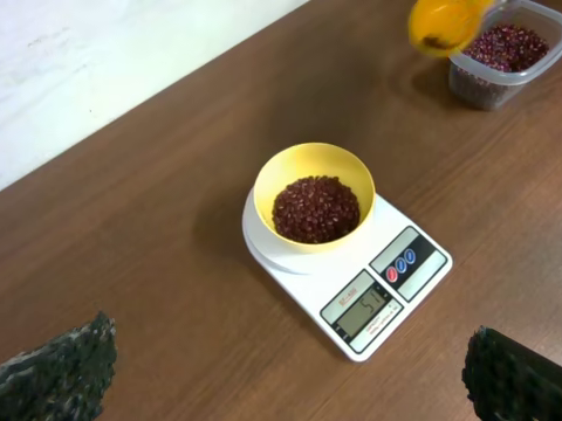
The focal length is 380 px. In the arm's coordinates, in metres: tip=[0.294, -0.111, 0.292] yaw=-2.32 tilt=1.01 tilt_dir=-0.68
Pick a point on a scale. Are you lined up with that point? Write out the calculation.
Scale: pixel (361, 291)
Where the gripper would land if it went straight down: (328, 416)
Error right in the picture ≈ 0.038 m
Error up in the picture ≈ 0.112 m
Picture right, in the arm's axes = (cos(yaw), sin(yaw)) = (cos(-2.32), sin(-2.32)) = (-0.681, -0.732)
Picture up, in the arm's axes = (-sin(yaw), cos(yaw)) = (0.732, -0.681)
Move = error right × picture right + error up × picture up = 0.038 × (-0.681, -0.732) + 0.112 × (0.732, -0.681) = (0.056, -0.104) m
New position = tip + move = (0.294, -0.111) + (0.056, -0.104) = (0.350, -0.215) m
Distance to move = √(0.056² + (-0.104)²) = 0.118 m
Lined up (within 0.02 m)? 0.118 ≥ 0.02, so no
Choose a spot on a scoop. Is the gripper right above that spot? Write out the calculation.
Scoop: pixel (445, 23)
Where the gripper would land if it went straight down: (328, 416)
Error right in the picture ≈ 0.132 m
Error up in the picture ≈ 0.333 m
Picture right, in the arm's axes = (cos(yaw), sin(yaw)) = (cos(-2.32), sin(-2.32)) = (-0.681, -0.732)
Picture up, in the arm's axes = (-sin(yaw), cos(yaw)) = (0.732, -0.681)
Move = error right × picture right + error up × picture up = 0.132 × (-0.681, -0.732) + 0.333 × (0.732, -0.681) = (0.154, -0.323) m
New position = tip + move = (0.294, -0.111) + (0.154, -0.323) = (0.448, -0.434) m
Distance to move = √(0.154² + (-0.323)²) = 0.358 m
Lined up (within 0.02 m)? 0.358 ≥ 0.02, so no
